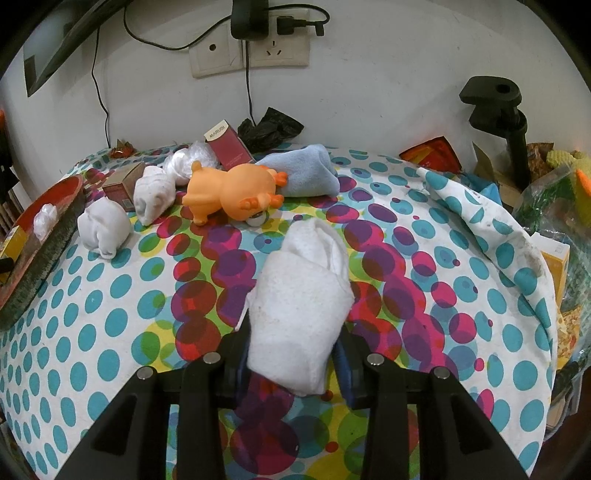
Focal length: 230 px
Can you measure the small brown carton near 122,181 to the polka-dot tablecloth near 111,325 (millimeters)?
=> 135
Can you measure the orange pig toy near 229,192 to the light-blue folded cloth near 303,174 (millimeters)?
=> 67
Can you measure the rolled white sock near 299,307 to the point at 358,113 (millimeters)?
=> 293
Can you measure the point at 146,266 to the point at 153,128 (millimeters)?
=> 317
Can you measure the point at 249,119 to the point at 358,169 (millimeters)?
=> 173
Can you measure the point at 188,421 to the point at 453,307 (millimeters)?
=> 171
